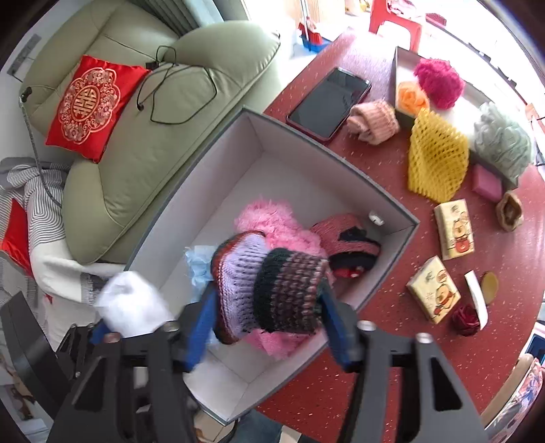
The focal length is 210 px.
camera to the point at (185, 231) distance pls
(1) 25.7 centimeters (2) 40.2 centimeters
(1) 25.7 centimeters
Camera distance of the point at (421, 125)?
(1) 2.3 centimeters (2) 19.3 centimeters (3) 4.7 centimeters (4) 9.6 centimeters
(2) 19.3 centimeters
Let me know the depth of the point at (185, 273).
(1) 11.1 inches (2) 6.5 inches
(1) 11.1 inches
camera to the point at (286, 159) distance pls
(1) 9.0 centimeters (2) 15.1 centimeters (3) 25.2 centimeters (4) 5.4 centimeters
(3) 25.2 centimeters
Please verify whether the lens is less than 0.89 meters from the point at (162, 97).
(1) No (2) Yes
(2) Yes
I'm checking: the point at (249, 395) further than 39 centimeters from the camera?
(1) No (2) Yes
(1) No
